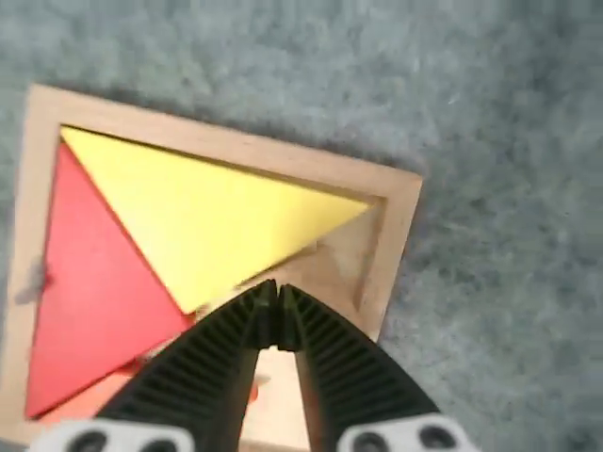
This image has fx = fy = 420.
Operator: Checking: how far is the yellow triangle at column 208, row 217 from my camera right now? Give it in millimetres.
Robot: Roughly 137mm
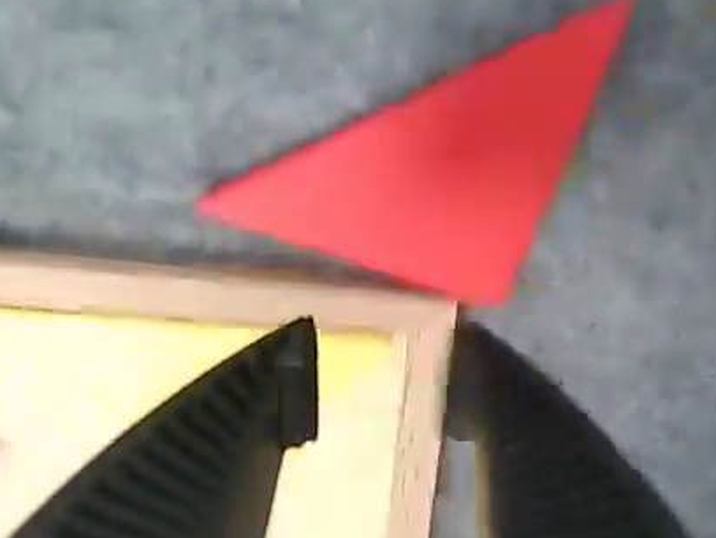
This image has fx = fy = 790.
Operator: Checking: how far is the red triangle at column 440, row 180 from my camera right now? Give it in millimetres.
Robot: Roughly 162mm
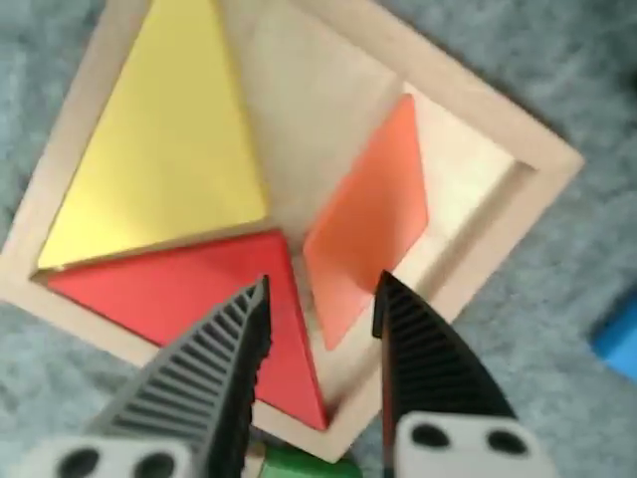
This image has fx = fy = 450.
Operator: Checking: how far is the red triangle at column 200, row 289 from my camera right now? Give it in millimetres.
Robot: Roughly 141mm
